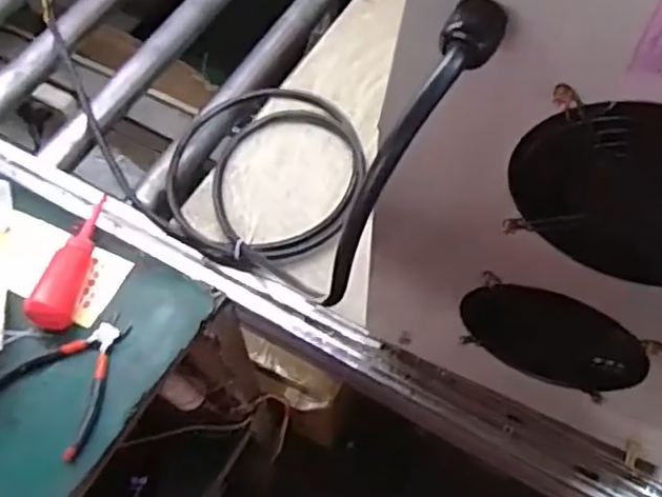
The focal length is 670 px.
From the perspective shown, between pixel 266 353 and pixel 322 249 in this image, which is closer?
pixel 322 249

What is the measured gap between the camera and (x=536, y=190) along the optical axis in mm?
394

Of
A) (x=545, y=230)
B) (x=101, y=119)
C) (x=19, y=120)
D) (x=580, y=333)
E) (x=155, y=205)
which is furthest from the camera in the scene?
(x=19, y=120)

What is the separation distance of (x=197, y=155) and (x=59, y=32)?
337 millimetres

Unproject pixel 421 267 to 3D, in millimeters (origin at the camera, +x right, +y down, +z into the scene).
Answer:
(77, 17, 566)

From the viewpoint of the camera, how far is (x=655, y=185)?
14.15 inches

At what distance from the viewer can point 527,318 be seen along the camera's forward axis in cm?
53.2

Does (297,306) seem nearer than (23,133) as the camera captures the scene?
Yes

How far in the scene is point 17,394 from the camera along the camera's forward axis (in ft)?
2.31

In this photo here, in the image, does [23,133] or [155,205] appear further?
[23,133]

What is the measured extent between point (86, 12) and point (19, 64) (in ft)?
0.48

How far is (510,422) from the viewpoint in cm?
69.7

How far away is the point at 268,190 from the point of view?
2.716 ft

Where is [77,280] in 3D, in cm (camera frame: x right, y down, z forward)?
(-27.7, 3.5, 72.6)

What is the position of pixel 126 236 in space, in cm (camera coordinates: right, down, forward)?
(-24.2, -1.4, 78.8)

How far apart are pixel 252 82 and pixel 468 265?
54.5cm

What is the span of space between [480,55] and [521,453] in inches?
19.86

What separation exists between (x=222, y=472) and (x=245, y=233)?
483mm

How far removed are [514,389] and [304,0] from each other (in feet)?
2.22

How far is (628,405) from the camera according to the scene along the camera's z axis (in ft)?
1.84

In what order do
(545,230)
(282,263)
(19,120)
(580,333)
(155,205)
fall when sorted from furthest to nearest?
(19,120)
(155,205)
(282,263)
(580,333)
(545,230)

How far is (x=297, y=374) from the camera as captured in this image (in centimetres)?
117.0

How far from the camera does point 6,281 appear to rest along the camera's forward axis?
785 mm
